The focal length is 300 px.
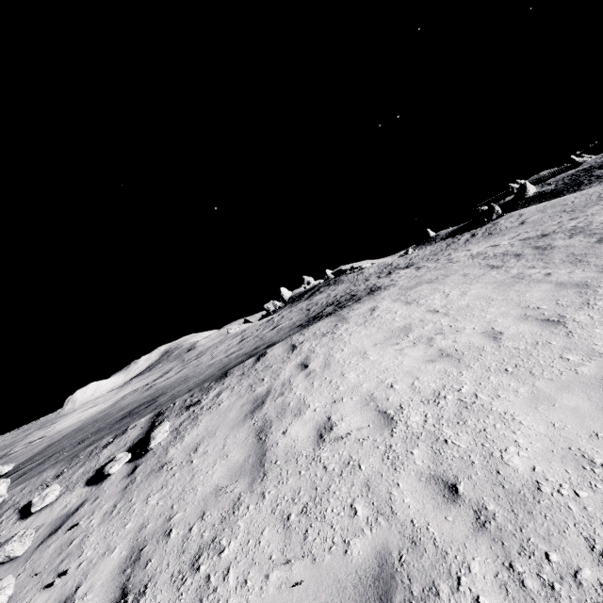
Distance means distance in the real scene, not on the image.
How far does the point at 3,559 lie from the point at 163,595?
3660 millimetres

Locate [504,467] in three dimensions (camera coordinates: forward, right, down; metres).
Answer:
(3.42, 2.30, 1.89)

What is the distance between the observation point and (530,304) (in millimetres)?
7051

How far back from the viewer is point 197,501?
4.63 m

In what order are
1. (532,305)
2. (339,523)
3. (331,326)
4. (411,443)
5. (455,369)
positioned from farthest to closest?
(331,326)
(532,305)
(455,369)
(411,443)
(339,523)

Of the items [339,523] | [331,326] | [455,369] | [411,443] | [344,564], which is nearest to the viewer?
[344,564]

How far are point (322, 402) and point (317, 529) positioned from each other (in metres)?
2.36

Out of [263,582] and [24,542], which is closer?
[263,582]

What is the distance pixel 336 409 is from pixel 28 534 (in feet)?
18.5

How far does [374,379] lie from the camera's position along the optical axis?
5.92 meters

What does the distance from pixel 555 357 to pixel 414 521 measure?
12.1 feet

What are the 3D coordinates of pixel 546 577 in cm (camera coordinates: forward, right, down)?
(247, 201, 226)

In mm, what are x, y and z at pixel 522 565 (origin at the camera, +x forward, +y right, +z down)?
(2590, 1898, 2270)

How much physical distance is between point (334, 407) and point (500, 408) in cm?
256

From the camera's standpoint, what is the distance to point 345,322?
376 inches

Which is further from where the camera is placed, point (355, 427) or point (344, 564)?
point (355, 427)

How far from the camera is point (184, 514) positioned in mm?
4492

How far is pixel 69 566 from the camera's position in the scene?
4457mm

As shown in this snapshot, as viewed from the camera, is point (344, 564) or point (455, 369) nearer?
point (344, 564)

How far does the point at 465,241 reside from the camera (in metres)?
27.8

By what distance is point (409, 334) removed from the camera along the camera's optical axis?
24.8ft

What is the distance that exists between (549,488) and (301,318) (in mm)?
17134

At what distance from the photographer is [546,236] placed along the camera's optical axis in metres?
14.6
